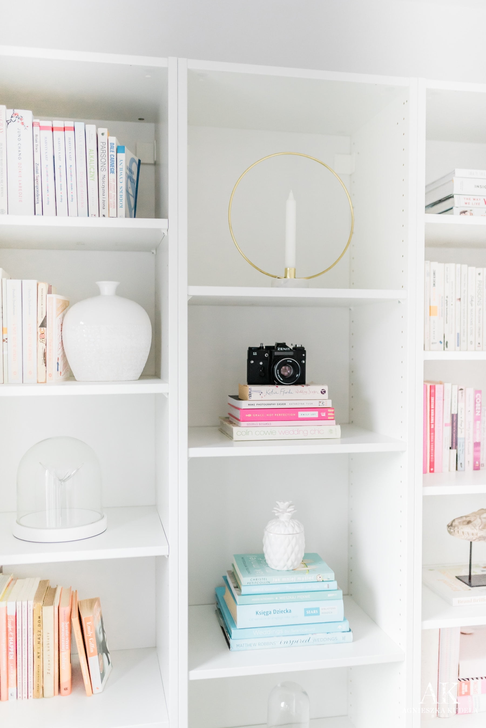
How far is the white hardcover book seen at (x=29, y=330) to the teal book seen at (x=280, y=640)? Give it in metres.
0.885 metres
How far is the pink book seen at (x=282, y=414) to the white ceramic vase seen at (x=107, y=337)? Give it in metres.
0.429 metres
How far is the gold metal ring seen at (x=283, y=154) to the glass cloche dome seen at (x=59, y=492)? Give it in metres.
0.990 metres
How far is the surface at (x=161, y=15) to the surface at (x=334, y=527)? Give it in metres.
1.382 metres
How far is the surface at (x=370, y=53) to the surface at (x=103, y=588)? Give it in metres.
1.553 metres
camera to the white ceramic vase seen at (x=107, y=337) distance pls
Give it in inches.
75.1 inches
